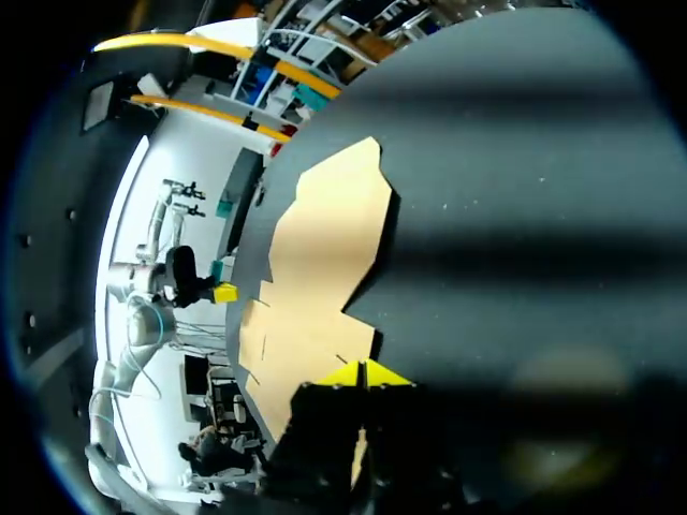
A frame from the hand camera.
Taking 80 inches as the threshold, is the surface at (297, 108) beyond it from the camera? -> Yes
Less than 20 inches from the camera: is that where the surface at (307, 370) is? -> Yes
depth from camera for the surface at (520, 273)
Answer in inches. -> It's 3.6 inches away.
